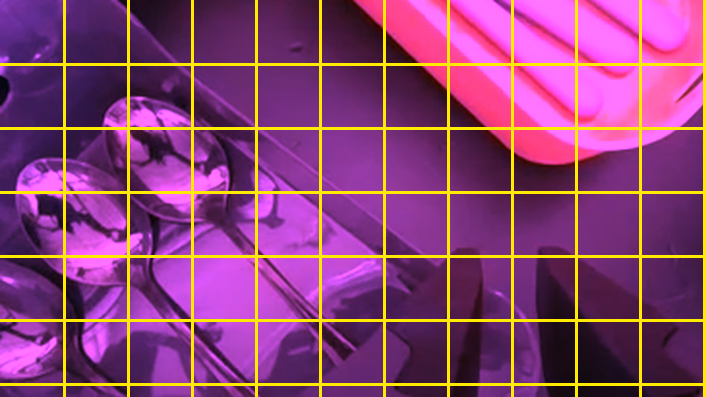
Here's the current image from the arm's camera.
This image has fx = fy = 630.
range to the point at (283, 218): 264 millimeters
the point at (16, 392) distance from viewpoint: 255 millimeters
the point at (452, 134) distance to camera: 271 millimeters
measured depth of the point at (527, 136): 226 millimeters
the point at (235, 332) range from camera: 259 millimeters
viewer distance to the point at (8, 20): 205 millimeters
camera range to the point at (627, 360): 63 millimeters
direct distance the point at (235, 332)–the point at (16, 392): 80 millimeters
